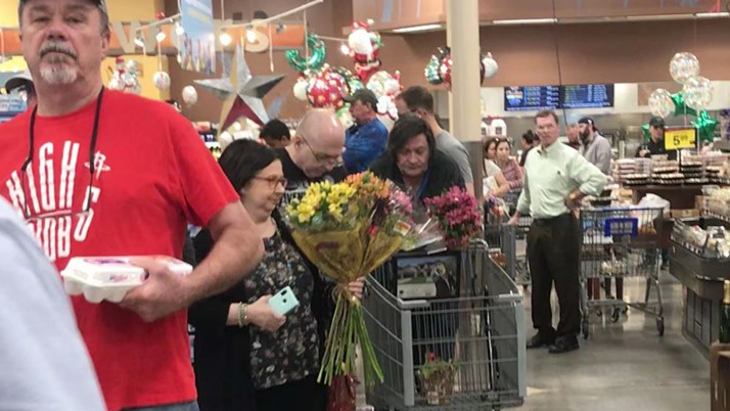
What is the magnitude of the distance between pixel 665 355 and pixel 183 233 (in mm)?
5749

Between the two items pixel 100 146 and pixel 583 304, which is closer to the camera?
pixel 100 146

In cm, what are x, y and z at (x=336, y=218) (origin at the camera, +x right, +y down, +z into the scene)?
(-10, 5, 370)

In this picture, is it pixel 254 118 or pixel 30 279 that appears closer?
pixel 30 279

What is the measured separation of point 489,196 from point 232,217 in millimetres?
7029

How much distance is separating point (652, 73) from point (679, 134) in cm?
370

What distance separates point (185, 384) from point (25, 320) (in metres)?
1.16

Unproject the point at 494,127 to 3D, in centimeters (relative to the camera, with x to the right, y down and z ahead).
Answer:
(187, -112, 1486)

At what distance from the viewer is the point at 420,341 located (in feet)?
13.4

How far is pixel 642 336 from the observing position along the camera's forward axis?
8.09 metres

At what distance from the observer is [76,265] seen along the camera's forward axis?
203 cm

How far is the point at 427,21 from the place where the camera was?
15.0 meters

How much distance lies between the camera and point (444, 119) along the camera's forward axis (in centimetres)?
1653

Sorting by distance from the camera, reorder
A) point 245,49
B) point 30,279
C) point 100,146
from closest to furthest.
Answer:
point 30,279, point 100,146, point 245,49

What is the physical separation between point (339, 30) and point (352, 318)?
1484 centimetres

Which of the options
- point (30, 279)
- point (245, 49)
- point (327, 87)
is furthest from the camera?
point (245, 49)

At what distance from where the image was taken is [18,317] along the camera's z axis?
3.47ft

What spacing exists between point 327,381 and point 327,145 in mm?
1032

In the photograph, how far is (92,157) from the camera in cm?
218

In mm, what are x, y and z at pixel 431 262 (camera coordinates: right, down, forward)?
(297, 253, 4542)

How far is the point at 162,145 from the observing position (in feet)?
7.33

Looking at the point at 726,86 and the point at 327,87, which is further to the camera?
the point at 726,86

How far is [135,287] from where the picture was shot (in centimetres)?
202
